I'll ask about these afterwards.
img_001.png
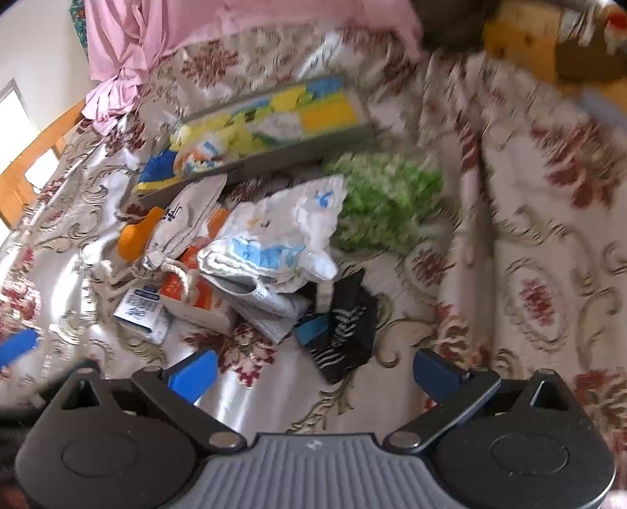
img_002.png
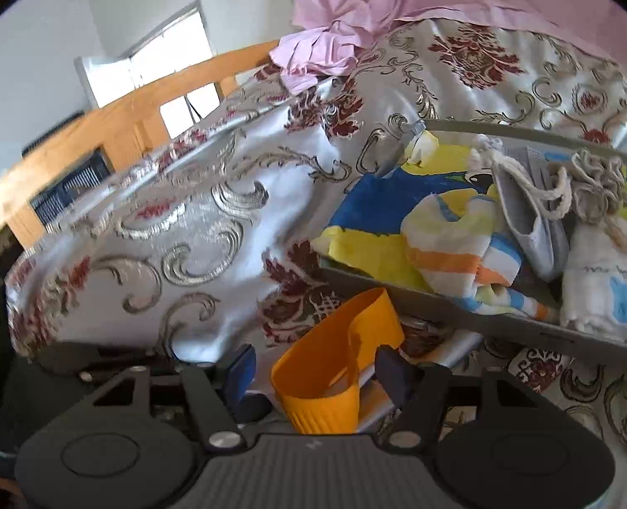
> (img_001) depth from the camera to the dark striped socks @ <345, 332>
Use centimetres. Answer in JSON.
{"estimate_cm": 25.1}
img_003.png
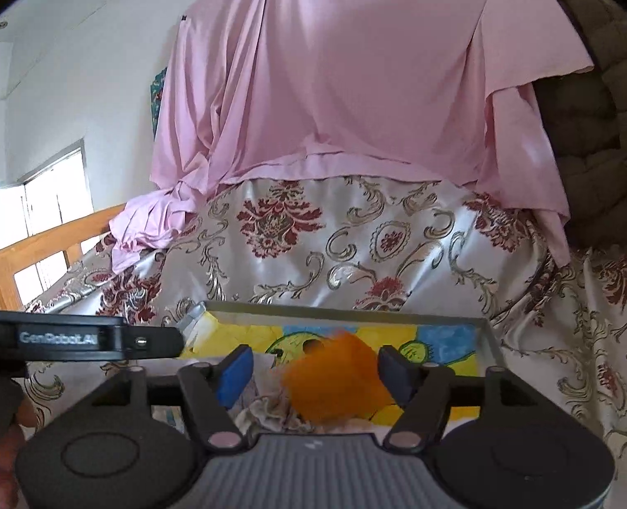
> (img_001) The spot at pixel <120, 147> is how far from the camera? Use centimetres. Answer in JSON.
{"estimate_cm": 52.6}
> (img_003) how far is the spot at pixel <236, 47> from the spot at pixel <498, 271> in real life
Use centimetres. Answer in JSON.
{"estimate_cm": 94.0}
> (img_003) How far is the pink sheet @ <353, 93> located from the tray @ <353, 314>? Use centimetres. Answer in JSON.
{"estimate_cm": 64.7}
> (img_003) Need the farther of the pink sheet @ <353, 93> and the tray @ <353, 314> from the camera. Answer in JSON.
{"estimate": "pink sheet"}
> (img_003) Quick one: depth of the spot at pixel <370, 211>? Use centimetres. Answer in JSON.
{"estimate_cm": 47.3}
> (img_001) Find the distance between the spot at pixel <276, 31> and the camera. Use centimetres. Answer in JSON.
{"estimate_cm": 61.8}
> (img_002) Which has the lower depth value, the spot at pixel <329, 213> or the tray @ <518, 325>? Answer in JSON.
{"estimate": "tray @ <518, 325>"}
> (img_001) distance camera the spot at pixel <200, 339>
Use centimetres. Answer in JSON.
{"estimate_cm": 28.2}
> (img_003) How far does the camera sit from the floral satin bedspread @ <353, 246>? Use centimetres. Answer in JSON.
{"estimate_cm": 43.3}
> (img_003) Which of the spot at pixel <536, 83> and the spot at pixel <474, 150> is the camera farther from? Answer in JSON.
{"estimate": "spot at pixel <474, 150>"}
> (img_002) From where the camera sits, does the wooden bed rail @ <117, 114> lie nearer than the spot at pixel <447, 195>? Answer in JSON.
{"estimate": false}
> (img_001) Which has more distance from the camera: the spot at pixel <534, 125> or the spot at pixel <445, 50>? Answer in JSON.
{"estimate": "spot at pixel <445, 50>"}
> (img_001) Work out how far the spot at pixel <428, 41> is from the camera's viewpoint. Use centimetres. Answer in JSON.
{"estimate_cm": 59.8}
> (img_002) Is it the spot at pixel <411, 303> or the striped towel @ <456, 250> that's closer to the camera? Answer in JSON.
{"estimate": "striped towel @ <456, 250>"}
